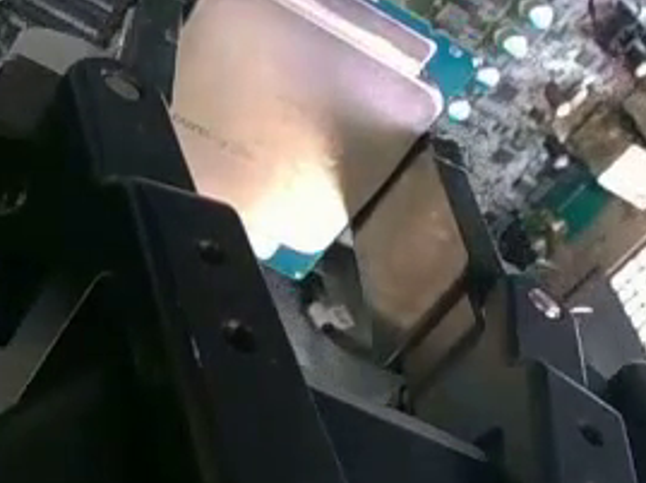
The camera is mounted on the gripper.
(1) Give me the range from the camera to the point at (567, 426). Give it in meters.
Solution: ~0.095 meters
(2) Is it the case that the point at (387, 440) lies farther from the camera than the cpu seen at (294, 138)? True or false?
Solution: False
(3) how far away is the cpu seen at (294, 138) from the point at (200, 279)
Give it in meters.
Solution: ~0.068 meters
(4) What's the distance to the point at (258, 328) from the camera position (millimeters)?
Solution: ~81 millimeters
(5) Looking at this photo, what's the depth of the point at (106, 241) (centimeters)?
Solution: ~8.8 centimeters
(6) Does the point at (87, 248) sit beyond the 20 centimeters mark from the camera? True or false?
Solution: False
